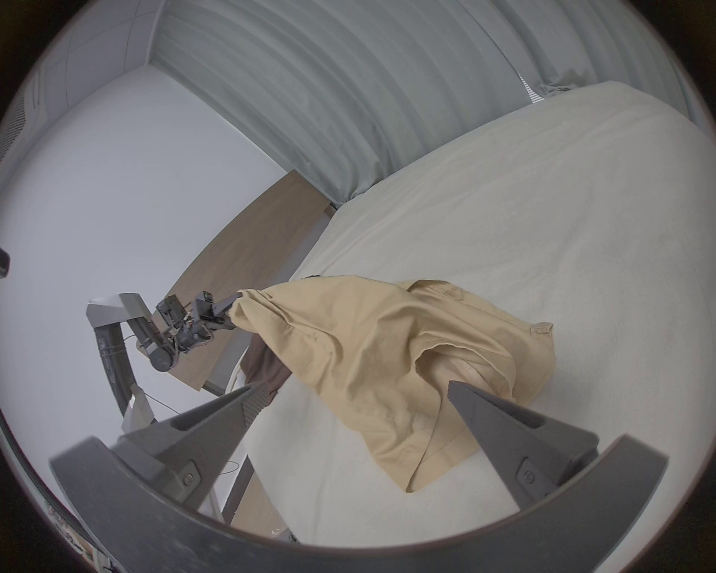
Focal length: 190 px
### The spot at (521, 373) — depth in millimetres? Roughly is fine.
143 millimetres

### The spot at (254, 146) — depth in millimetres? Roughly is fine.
1180 millimetres

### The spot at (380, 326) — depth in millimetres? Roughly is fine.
197 millimetres

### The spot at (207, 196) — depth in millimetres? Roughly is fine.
947 millimetres

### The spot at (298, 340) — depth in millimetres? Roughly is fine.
309 millimetres

